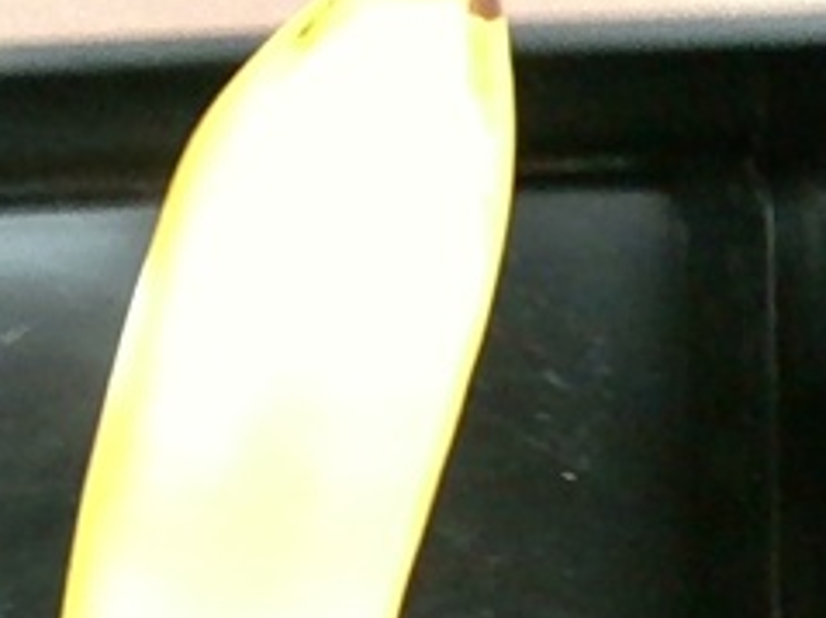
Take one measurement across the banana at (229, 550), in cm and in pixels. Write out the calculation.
Physical size ≈ 3.3 cm
Edges: (81, 521), (403, 586)
Size in pixels = √((403 - 81)² + (586 - 521)²) = 328 px
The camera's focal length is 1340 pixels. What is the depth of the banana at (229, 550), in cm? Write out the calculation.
Depth = focal length × physical size / size in pixels = 1340 × 3.3 / 328 = 13.5 cm
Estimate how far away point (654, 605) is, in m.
0.28
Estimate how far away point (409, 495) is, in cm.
13.3
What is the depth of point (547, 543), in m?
0.28
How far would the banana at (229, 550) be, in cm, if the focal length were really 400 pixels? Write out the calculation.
Depth = focal length × physical size / size in pixels = 400 × 3.3 / 328 = 4.0 cm
